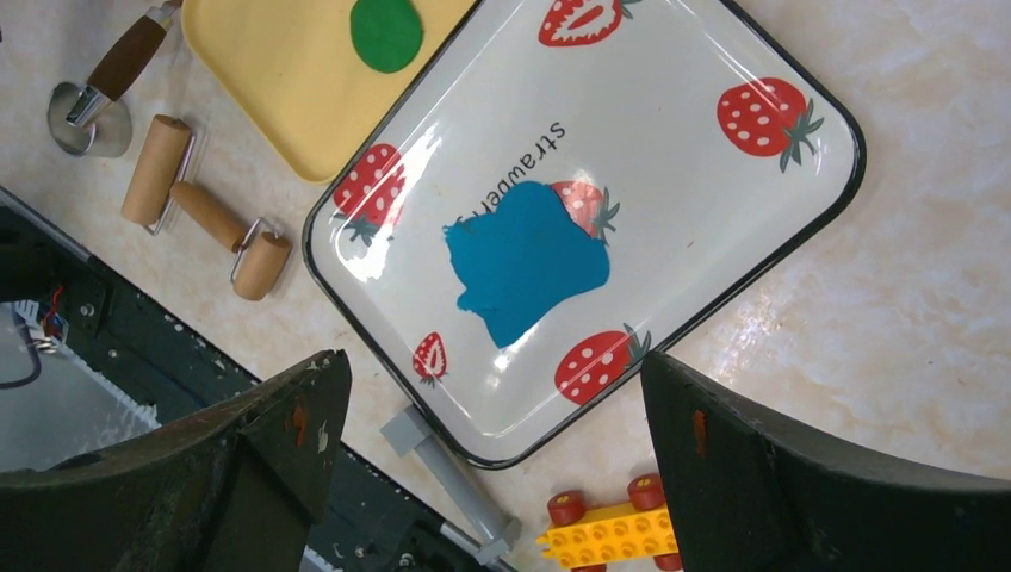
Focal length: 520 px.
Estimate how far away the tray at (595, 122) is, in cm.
37.3
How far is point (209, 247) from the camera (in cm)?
49.8
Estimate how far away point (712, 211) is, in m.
0.337
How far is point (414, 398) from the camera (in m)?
0.419
